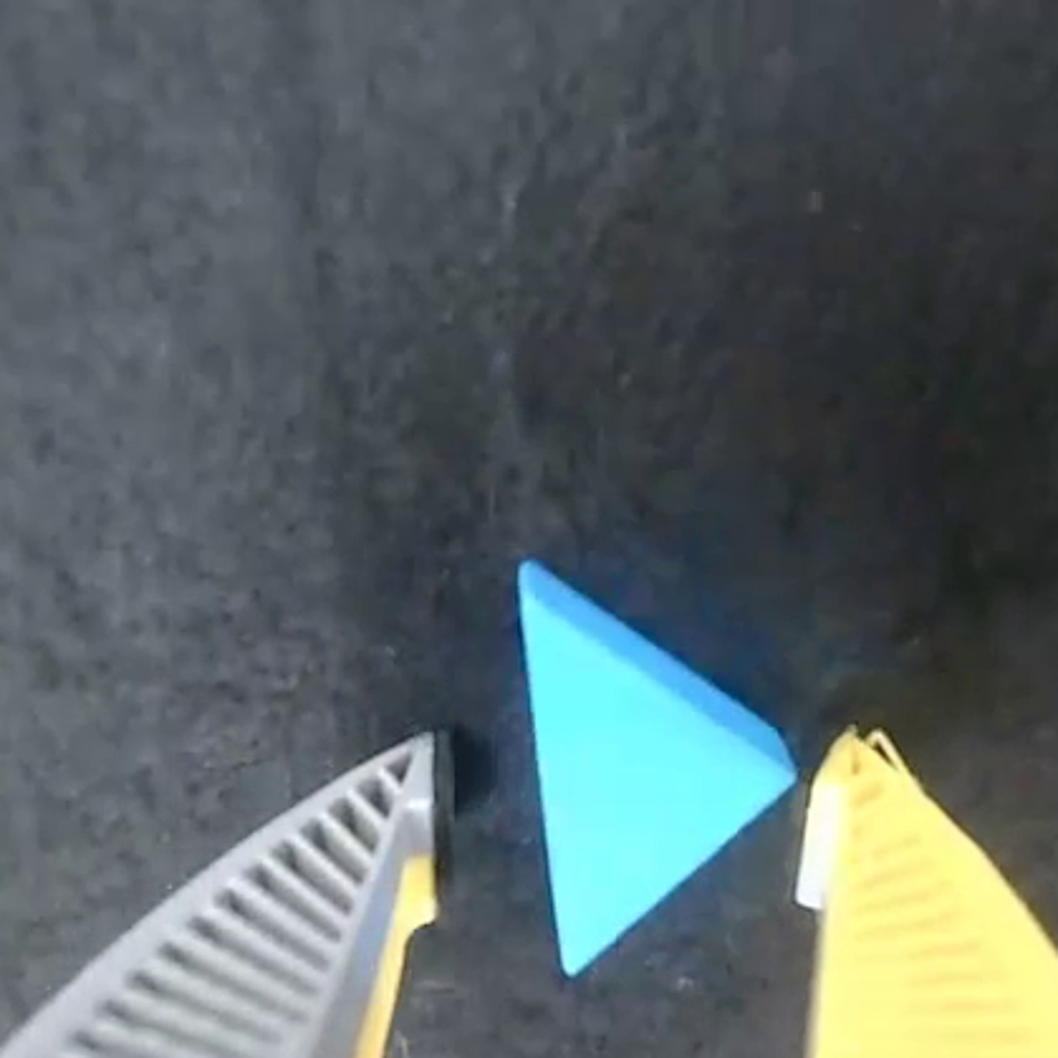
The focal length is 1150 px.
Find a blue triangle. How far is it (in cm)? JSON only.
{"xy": [655, 768], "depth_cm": 10.6}
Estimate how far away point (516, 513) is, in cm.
9.6
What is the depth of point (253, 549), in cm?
9.7
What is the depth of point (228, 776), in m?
0.109
